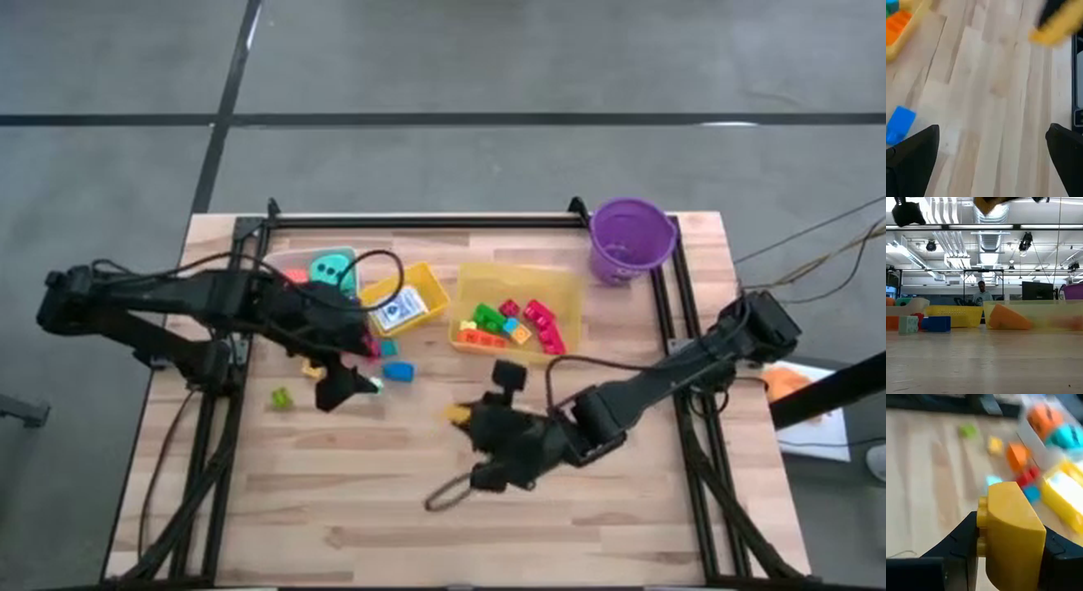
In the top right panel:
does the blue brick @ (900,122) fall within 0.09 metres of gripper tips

no

